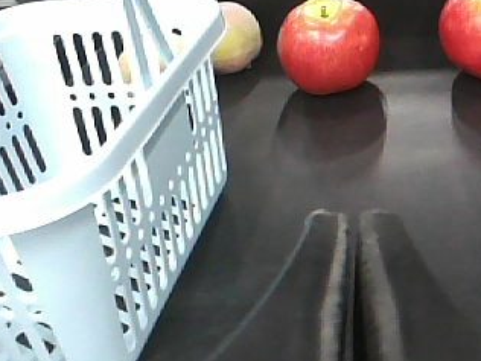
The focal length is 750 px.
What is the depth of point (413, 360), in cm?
7.6
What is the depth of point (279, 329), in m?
0.08
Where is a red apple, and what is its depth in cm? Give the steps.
Location: (329, 41)
Edge pixels: (277, 44), (379, 44)
Span in pixels = 379 - 277 = 102 px
Physical span ~ 9.6 cm
Depth = focal length * physical span / span in pixels = 750 * 9.6 / 102 = 70.6 cm
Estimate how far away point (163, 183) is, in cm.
46.8
